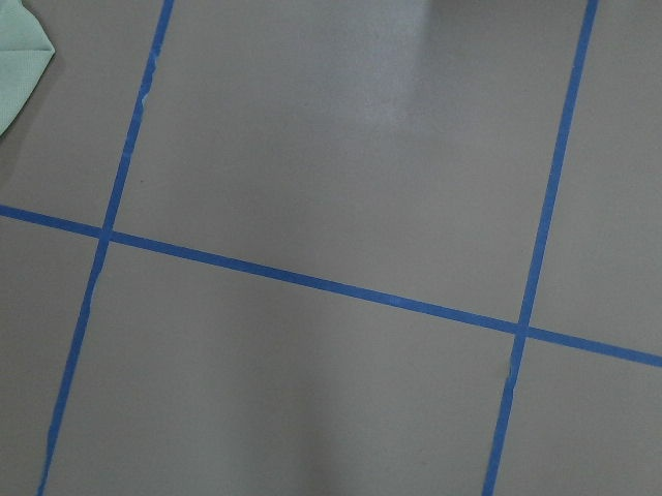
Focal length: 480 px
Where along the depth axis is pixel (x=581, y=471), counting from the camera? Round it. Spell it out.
forty-four centimetres
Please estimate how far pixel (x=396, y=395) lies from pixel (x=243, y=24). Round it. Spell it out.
thirty-eight centimetres
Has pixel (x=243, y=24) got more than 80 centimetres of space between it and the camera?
no
